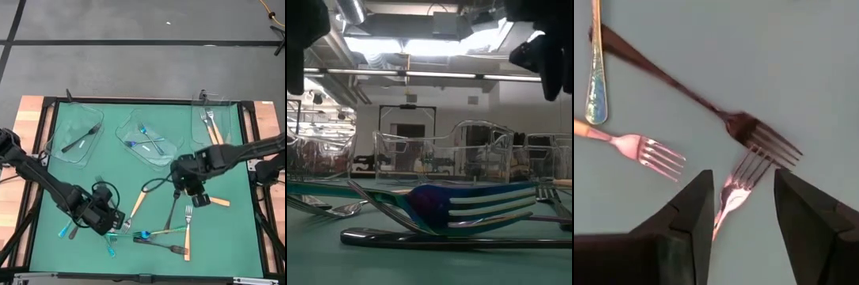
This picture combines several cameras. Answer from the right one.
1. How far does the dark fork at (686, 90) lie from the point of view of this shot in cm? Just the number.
22.3
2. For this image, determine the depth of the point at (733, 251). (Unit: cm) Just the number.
23.6
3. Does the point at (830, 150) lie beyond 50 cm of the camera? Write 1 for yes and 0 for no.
0
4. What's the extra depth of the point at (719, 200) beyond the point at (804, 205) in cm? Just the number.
15.7
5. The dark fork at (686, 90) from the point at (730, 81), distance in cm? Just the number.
3.9
